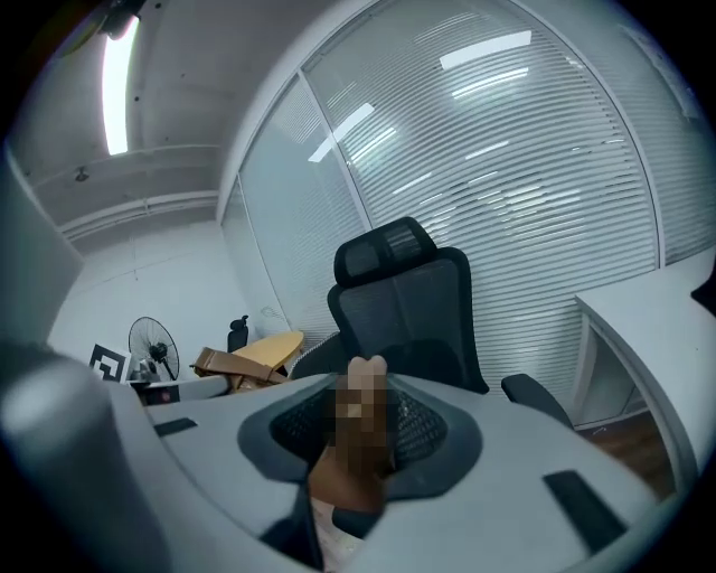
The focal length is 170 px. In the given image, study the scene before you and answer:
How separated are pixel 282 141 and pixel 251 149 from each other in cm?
56.4

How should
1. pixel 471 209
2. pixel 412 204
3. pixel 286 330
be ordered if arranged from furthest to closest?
pixel 286 330 → pixel 412 204 → pixel 471 209

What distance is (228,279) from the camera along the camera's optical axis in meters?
2.009

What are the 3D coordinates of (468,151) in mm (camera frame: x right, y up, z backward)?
(347, 435, -401)

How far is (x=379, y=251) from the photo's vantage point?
0.586 metres

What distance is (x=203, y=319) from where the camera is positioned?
1697mm

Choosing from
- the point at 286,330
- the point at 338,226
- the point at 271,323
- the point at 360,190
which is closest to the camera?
the point at 360,190

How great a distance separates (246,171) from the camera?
1199 mm

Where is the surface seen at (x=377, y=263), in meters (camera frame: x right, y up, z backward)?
(0.062, 0.084, -0.595)

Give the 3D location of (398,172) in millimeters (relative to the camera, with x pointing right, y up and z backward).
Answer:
(145, 427, -554)

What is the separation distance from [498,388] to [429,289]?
552 mm

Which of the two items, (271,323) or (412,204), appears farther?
(271,323)

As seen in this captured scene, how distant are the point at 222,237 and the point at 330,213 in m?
2.256

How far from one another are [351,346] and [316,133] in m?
1.063

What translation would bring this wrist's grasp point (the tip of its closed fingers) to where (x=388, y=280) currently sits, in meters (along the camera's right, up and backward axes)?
(0.111, 0.078, -0.499)

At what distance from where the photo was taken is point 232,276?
204.4 centimetres

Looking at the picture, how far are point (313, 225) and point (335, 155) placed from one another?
0.378 m

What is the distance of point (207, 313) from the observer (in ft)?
5.737

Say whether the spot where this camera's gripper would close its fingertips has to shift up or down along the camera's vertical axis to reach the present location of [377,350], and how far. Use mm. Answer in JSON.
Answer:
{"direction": "down", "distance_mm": 188}

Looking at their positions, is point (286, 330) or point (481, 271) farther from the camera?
point (286, 330)

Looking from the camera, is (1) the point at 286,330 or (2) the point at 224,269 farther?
(2) the point at 224,269

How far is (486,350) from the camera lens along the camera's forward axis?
0.545 m

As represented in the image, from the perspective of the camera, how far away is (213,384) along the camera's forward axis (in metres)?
0.157

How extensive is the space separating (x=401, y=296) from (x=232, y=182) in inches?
81.46

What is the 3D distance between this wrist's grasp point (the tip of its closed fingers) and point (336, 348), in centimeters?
66.1

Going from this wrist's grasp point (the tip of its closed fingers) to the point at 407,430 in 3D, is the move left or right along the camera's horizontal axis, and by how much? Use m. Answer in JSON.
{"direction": "right", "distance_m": 0.034}

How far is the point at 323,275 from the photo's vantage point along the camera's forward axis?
0.955m
